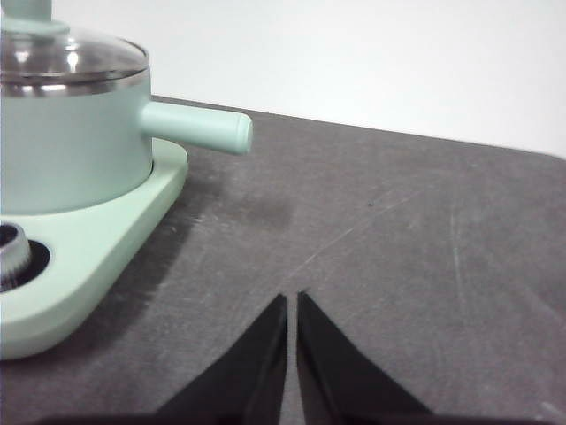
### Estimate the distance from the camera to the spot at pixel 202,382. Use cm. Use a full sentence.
The camera is separated from the spot at pixel 202,382 by 7.5 cm.

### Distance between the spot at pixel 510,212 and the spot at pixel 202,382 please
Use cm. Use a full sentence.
A straight line from the spot at pixel 510,212 to the spot at pixel 202,382 would be 50.7 cm long.

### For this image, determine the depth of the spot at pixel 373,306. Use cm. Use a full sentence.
Looking through the camera, the spot at pixel 373,306 is about 31.8 cm away.

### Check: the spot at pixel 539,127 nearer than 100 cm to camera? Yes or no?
yes

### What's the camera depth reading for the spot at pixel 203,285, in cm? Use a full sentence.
From the viewpoint of this photo, the spot at pixel 203,285 is 31.4 cm away.

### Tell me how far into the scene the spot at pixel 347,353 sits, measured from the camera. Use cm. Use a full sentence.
Relative to the camera, the spot at pixel 347,353 sits at a depth of 8.5 cm.

